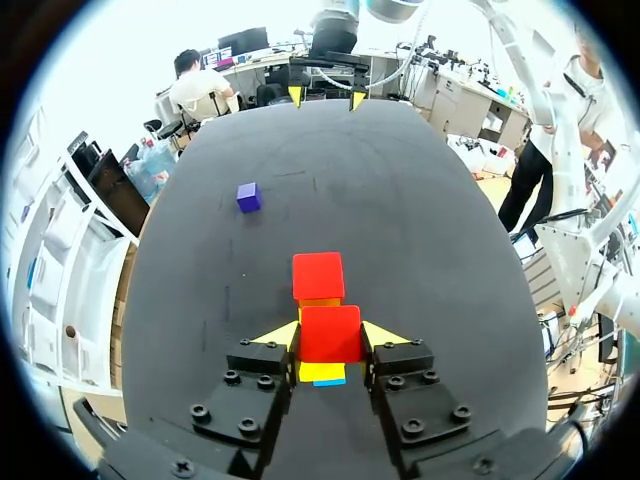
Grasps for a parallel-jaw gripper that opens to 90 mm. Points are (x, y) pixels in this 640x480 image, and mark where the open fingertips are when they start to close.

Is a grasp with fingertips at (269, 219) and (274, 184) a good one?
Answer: No

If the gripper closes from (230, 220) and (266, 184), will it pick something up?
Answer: Yes

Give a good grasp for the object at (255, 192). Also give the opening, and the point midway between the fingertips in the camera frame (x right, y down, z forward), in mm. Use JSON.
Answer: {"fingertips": [[235, 204], [267, 198]], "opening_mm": 53, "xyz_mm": [-122, -68, 310]}

